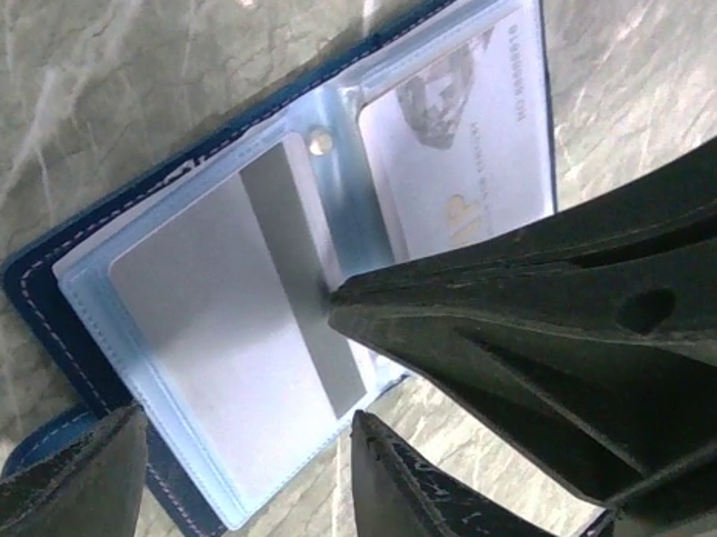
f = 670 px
Question: What left-right shift would put the TCP in line with the card holder seen at column 382, row 166? Round it. Spell it out.
Answer: Three centimetres right.

Question: Along the approach direction, how far must the gripper still advance to reach the card holder seen at column 382, row 166? Round it. Spell it out.
Answer: Five centimetres.

